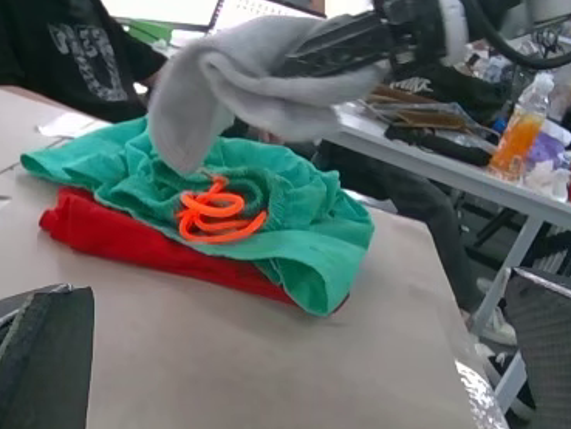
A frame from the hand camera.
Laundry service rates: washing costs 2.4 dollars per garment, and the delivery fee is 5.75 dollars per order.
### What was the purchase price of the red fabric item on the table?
It cannot be determined from the photo.

### i need the depth for point <240, 422>
(in millimeters) Digits only.
291

### Need the farther of the shorts at pixel <283, 200> and point <240, 378> from the camera.
shorts at pixel <283, 200>

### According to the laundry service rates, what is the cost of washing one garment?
Washing one garment costs 2.4 dollars.

### From this vantage point, how far off is point <554, 183>? (in millimeters) Digits only.
1285

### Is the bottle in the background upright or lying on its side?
Upright

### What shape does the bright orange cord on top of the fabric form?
Curved, overlapping loops

### Guess how far point <71, 353> is from the lens. (in millimeters) Digits only.
82

